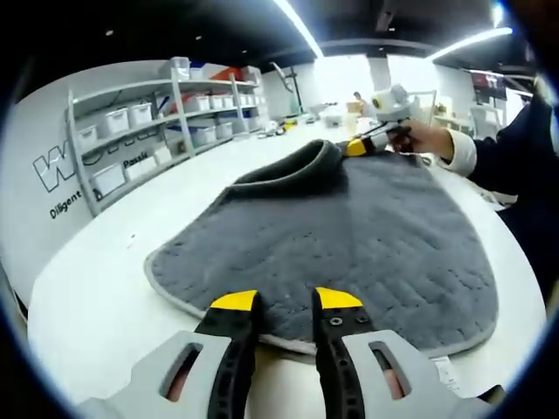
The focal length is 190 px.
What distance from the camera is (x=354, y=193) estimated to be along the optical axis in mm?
214

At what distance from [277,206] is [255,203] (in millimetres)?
33

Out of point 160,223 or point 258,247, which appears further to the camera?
point 160,223

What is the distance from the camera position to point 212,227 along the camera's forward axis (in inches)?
8.03

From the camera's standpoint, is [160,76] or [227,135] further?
[227,135]

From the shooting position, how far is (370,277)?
4.42 inches

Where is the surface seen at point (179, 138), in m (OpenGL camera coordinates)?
(-1.752, 1.193, -2.629)

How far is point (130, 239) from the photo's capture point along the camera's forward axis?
253 millimetres

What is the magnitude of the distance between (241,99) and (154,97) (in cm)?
185.4

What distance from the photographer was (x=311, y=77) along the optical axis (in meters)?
4.818

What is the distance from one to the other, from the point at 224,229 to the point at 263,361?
0.475ft

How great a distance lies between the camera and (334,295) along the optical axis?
0.096m

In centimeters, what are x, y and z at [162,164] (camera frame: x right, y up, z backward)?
(-158.7, 58.0, -201.2)

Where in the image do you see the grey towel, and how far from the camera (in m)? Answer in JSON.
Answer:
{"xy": [349, 244], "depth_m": 0.144}

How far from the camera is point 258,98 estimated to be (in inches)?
168.27

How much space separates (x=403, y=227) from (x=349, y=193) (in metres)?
0.092

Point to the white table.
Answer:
(105, 288)

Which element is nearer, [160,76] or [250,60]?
[160,76]

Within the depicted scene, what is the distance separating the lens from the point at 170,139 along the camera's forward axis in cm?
247.4
